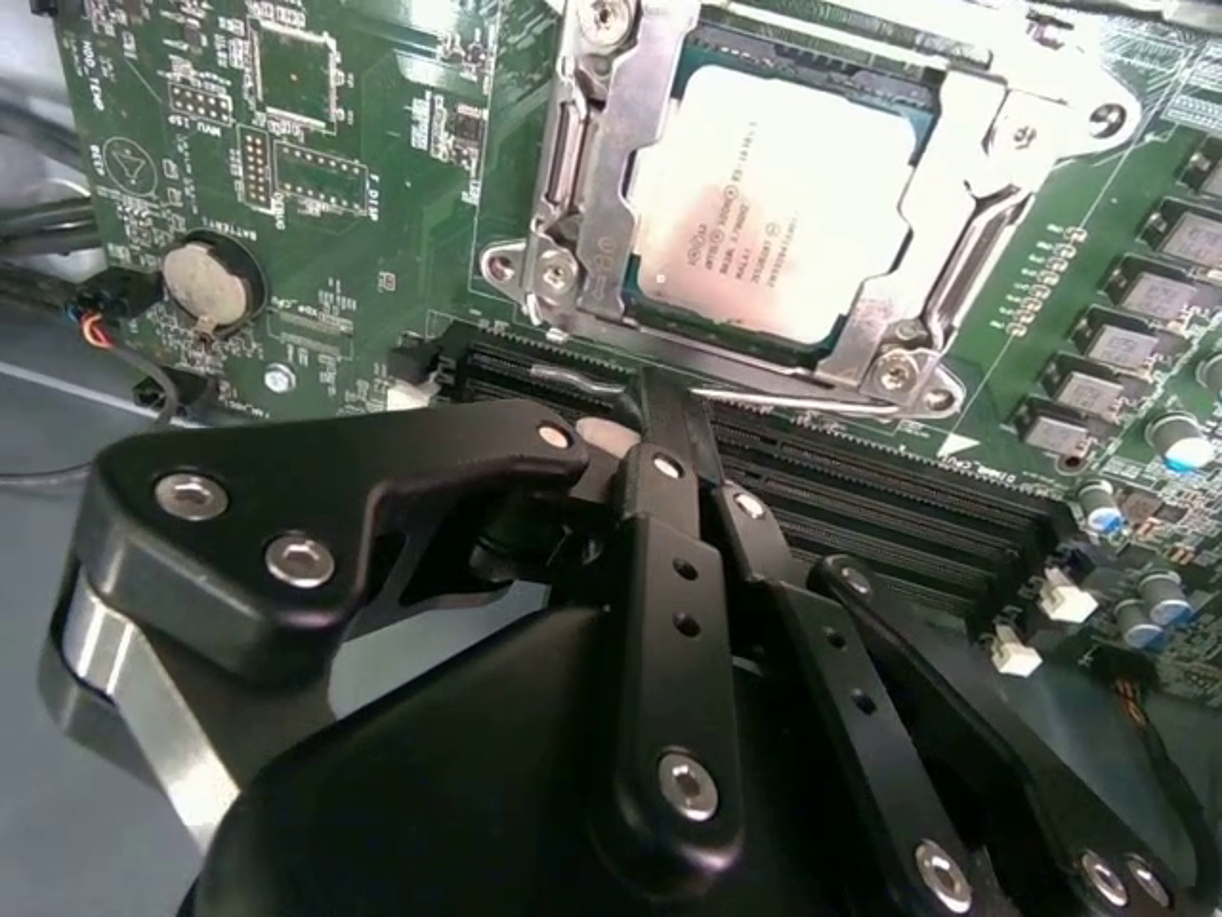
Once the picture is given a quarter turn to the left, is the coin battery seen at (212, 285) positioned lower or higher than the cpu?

lower

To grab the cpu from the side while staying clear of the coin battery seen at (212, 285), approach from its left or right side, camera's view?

right

